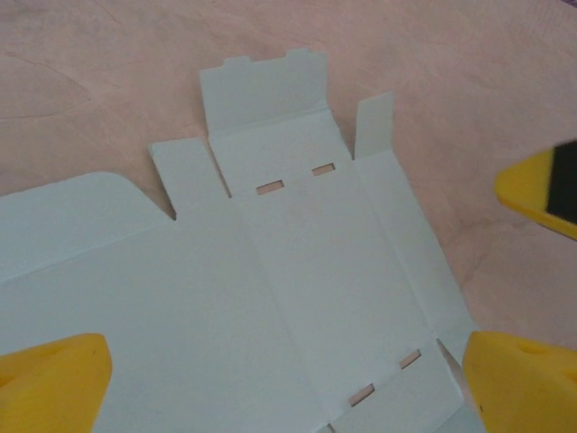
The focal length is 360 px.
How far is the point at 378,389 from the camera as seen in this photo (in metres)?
0.228

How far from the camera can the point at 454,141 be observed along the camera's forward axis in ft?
1.053

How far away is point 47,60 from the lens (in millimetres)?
203

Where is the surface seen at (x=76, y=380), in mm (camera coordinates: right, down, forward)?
(-47, 37, 80)

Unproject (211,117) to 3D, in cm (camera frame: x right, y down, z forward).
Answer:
(-4.8, -6.6, 23.4)

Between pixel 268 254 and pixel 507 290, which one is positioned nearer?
pixel 268 254

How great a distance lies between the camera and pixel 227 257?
21.4cm

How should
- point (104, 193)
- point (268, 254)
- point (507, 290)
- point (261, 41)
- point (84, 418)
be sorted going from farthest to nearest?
point (507, 290) → point (261, 41) → point (268, 254) → point (104, 193) → point (84, 418)

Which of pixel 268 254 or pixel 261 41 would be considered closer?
pixel 268 254

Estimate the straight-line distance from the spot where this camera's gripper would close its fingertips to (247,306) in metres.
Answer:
0.121

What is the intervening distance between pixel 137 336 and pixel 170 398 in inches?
1.44

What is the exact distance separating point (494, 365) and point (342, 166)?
19.7 cm

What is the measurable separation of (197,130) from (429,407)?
9.51 inches

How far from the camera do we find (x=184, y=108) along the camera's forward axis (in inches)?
8.99

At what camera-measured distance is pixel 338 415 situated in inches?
8.40

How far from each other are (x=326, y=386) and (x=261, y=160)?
15.0 centimetres

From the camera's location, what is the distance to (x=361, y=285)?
9.61 inches

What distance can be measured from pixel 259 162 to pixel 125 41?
11.5cm

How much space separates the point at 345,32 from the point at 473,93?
149 mm

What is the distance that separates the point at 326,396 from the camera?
0.214m

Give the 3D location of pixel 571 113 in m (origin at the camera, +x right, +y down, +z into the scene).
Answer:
(0.341, -0.124, 0.415)

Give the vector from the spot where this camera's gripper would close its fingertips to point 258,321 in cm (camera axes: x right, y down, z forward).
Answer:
(-1.6, 2.7, 11.8)

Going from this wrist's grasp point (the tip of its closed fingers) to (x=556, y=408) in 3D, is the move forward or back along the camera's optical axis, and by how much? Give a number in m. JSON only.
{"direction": "back", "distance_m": 0.029}

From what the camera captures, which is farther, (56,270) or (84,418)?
(56,270)

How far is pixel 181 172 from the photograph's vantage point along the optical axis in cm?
21.6

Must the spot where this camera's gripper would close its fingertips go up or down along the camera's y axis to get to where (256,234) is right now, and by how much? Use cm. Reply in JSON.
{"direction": "up", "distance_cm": 2.4}

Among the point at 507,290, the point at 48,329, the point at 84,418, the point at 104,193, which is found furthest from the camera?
the point at 507,290
